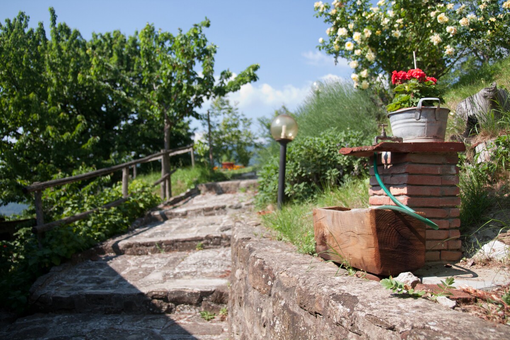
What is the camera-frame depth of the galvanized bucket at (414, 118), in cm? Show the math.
Edges: (387, 116), (448, 116)
Real size parallel to the image plane ≈ 36.8 cm
Size in pixels = 448 - 387 = 61 px
Focal length ≈ 360 px
Distance from the camera = focal length · real size / size in pixels = 360 · 36.8 / 61 = 217.2 cm
